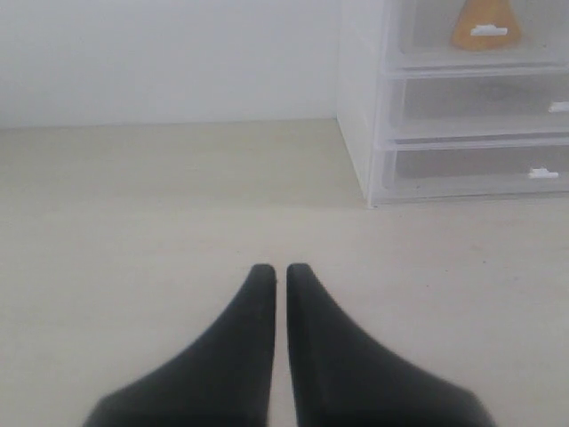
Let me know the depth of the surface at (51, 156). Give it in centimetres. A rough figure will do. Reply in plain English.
The range from the camera to the surface at (51, 156) is 58 centimeters.
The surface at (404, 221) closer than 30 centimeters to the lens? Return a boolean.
false
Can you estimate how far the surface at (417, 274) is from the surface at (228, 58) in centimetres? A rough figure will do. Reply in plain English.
The 3D distance between the surface at (228, 58) and the surface at (417, 274) comes to 41 centimeters.
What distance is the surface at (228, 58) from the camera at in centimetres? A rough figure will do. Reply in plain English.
Relative to the camera, the surface at (228, 58) sits at a depth of 63 centimeters.
